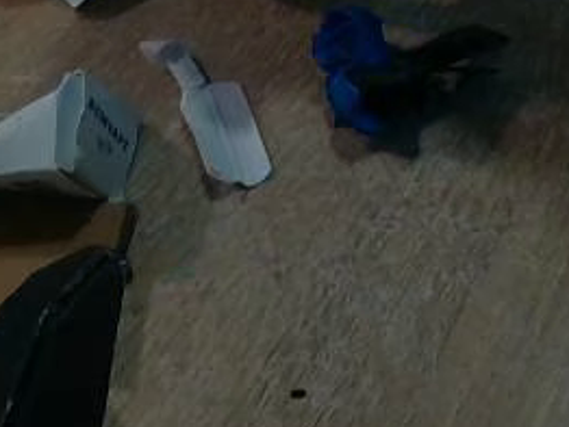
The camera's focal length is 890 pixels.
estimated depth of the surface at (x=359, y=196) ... 0.22 m
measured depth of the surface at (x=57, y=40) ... 0.28 m
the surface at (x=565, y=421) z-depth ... 0.18 m
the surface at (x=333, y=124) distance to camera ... 0.24 m
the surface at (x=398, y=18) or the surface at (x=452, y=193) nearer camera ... the surface at (x=452, y=193)
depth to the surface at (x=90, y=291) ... 0.10 m
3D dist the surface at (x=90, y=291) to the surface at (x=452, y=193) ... 0.14 m
